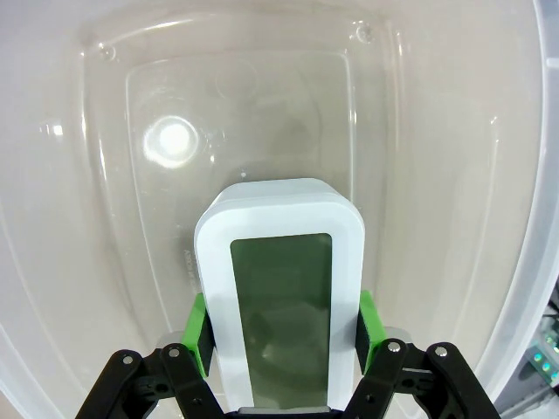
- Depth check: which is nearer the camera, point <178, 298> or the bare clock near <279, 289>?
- The bare clock near <279, 289> sits closer.
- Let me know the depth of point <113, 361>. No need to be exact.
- I'd estimate 9 centimeters.
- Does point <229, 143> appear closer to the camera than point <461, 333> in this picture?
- Yes.
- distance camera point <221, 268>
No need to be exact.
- I'd estimate 11 centimeters.
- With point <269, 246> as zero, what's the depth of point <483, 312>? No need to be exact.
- Around 10 centimeters deeper.
